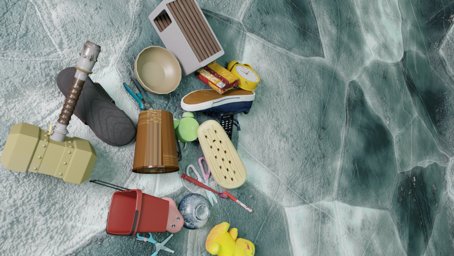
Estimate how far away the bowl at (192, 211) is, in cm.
103.0
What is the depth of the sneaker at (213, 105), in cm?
112.9
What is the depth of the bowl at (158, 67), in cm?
102.0
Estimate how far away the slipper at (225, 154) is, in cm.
109.8
